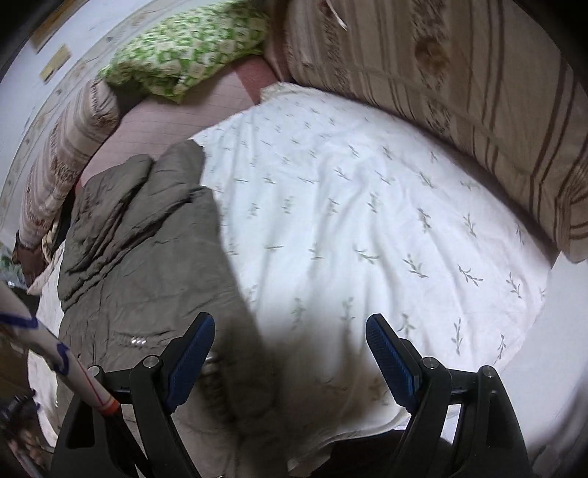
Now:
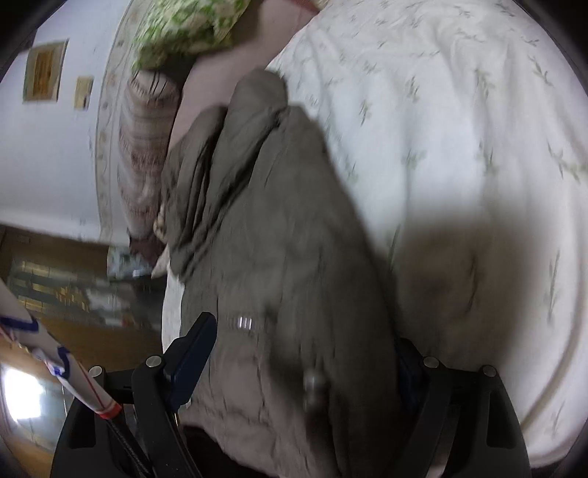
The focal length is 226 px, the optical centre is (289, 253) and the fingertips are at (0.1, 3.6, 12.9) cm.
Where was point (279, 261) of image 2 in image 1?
[177, 300]
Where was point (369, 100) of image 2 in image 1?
[258, 204]
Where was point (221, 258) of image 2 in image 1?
[118, 289]
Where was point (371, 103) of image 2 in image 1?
[258, 207]
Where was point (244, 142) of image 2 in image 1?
[162, 202]
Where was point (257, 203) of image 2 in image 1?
[164, 253]
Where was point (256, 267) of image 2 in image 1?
[154, 301]
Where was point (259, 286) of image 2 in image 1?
[155, 316]
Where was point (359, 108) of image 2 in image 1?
[249, 207]
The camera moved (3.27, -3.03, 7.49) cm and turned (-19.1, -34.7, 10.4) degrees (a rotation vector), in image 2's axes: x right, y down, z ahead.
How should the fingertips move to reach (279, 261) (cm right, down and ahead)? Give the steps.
Match in image 1: (177, 300)
Lens distortion: too large to triangulate
Estimated depth ~ 15.2 cm
Right of the camera = (x - centre x) * depth / focal length = (279 - 289) * 15.2 / 226 = -0.7 cm
Down from the camera = (y - centre y) * depth / focal length = (261 - 253) * 15.2 / 226 = 0.5 cm
Offset = (right, down, depth) - fingertips = (-0.7, 0.5, 15.2) - (0.1, 3.6, 12.9) = (-0.8, -3.1, 2.3) cm
Between the fingers? no
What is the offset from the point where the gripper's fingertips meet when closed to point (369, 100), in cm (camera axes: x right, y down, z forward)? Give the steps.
Match in image 1: (258, 204)
Lens distortion: too large to triangulate
Estimated depth ~ 13.9 cm
Right of the camera ~ 6.3 cm
Down from the camera ~ -12.0 cm
Offset = (right, down, depth) - fingertips = (6.3, -12.0, 13.9) - (0.1, 3.6, 12.9) = (6.2, -15.6, 1.0) cm
Between the fingers? no
